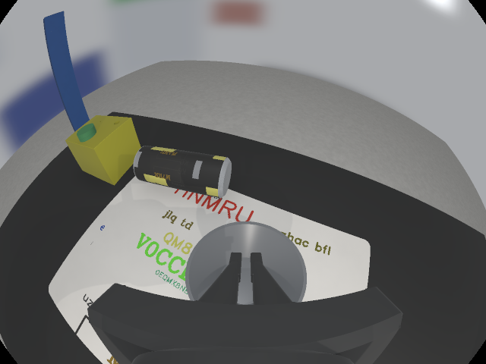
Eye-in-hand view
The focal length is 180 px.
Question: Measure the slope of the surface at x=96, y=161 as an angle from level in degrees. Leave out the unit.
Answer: 90

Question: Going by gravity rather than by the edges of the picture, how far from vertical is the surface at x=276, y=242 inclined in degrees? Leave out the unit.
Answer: 41

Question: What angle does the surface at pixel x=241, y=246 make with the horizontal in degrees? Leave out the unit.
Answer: 49

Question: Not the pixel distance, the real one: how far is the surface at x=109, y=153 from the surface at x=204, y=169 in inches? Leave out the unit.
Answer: 6.3

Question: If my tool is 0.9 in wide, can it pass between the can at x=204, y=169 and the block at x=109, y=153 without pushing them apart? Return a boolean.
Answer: True

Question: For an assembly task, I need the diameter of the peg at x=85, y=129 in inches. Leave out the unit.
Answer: 1.3

